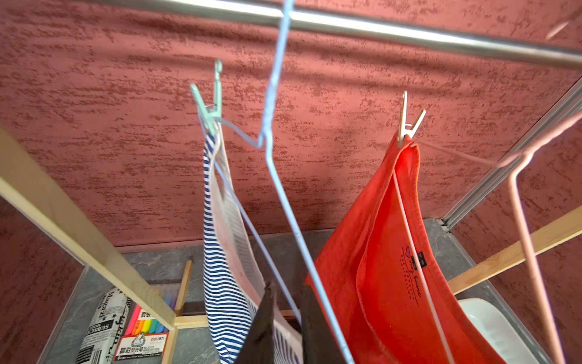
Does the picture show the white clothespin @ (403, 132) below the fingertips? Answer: No
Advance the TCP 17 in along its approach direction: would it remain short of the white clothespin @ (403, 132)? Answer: No
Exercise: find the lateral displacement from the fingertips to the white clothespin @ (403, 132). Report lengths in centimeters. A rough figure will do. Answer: Right by 17 cm
